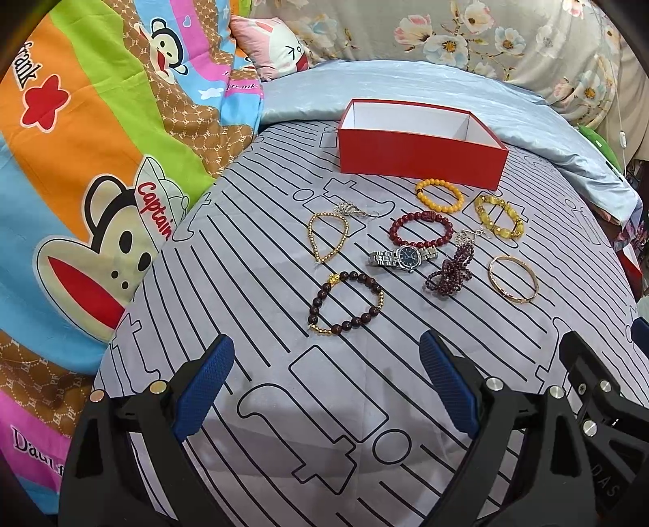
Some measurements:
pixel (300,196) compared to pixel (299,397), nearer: pixel (299,397)
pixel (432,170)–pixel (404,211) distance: 8.6 cm
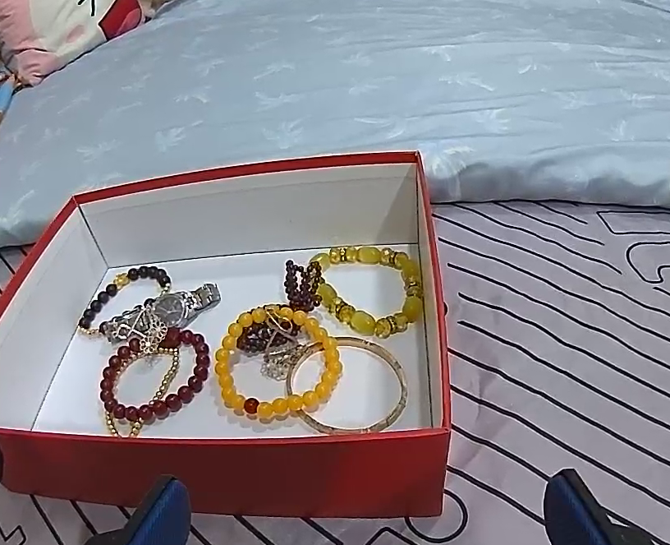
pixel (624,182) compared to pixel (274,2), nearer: pixel (624,182)
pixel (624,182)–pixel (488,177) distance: 10.2 cm
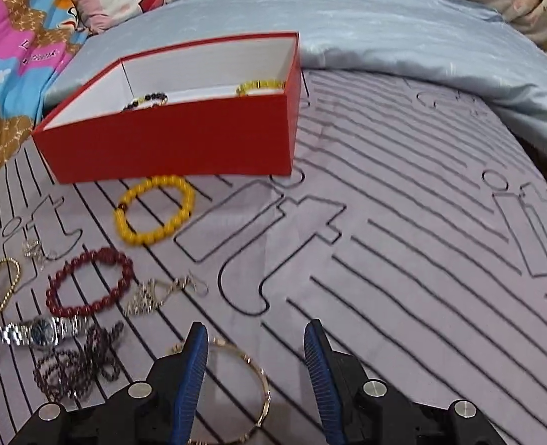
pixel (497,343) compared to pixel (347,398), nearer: pixel (347,398)
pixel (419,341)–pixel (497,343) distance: 5.1 cm
